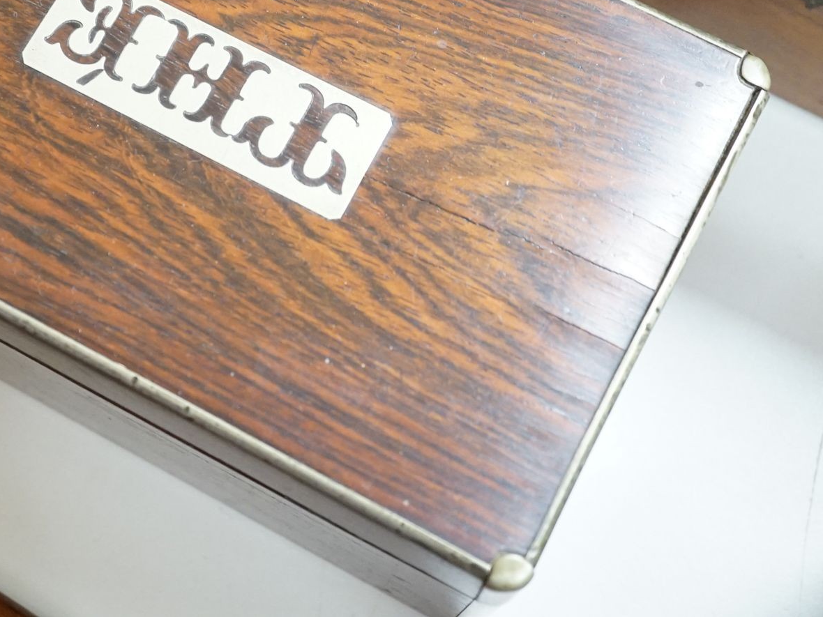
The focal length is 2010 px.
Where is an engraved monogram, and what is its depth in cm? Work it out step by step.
Pixel: (208, 91)
Opposite edges: (48, 12), (365, 169)
Apparent size = sqrt((365 - 48)**2 + (169 - 12)**2) = 354 px
Actual size ~ 8.3 cm
Depth = focal length * actual size / apparent size = 2010 * 8.3 / 354 = 47.1 cm
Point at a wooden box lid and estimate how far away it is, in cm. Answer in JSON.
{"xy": [190, 238], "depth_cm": 46.3}
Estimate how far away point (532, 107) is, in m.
0.470
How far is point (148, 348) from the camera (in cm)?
45.6
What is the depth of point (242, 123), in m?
0.470
